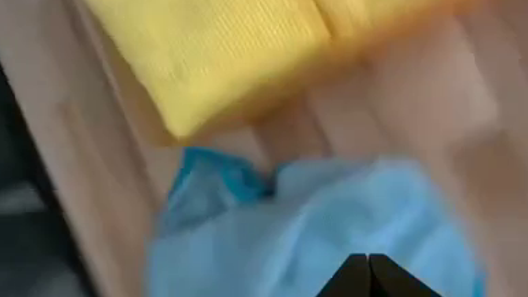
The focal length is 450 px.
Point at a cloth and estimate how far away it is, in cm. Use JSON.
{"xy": [256, 241], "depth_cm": 22.0}
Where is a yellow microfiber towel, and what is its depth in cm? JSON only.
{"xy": [222, 18], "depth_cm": 17.9}
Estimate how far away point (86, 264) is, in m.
0.349
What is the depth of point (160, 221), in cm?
29.7
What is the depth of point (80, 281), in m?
0.355
